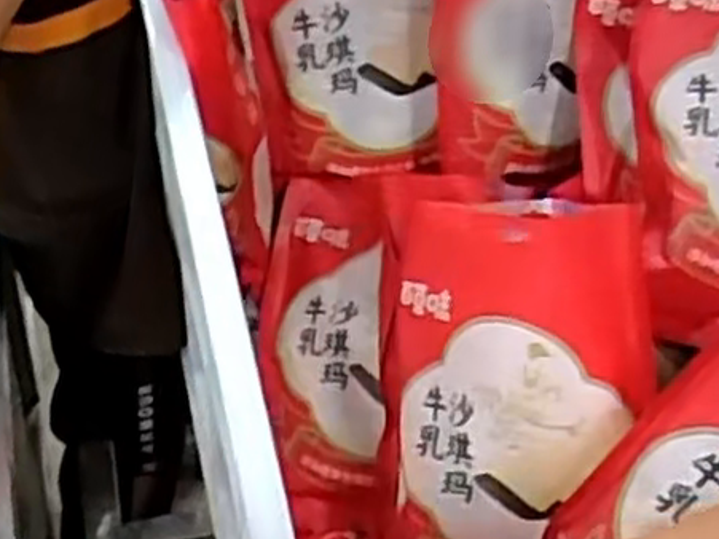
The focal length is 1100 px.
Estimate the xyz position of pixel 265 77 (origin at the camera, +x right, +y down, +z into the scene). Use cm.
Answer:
(-6.7, -13.8, 77.9)

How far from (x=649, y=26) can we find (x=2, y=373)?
55.0cm

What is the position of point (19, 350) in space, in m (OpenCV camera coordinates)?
(-0.407, 0.096, 1.314)

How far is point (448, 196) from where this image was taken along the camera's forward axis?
68.1 centimetres

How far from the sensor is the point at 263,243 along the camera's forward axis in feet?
2.645

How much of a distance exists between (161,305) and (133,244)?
67mm

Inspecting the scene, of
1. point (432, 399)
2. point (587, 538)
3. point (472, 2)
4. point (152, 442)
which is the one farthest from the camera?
point (152, 442)

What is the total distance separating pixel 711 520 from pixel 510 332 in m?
0.254

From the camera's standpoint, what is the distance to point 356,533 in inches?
31.20

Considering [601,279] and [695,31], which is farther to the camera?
[695,31]

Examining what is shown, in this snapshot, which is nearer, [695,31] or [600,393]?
[600,393]

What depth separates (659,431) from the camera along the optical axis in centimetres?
59.3

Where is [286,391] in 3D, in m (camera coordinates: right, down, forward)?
(-0.053, 0.088, 0.804)

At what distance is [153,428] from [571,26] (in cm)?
58.1

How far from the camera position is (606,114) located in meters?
0.763

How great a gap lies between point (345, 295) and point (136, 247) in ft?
0.697

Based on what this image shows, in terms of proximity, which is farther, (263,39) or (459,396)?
(263,39)

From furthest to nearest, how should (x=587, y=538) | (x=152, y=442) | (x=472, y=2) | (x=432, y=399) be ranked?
(x=152, y=442) → (x=472, y=2) → (x=432, y=399) → (x=587, y=538)

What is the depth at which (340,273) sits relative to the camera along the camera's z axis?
0.799 m

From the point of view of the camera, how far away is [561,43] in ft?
2.550

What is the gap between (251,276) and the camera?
815 mm

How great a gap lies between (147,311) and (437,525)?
1.232 ft

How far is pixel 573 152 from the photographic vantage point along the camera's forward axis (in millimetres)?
823
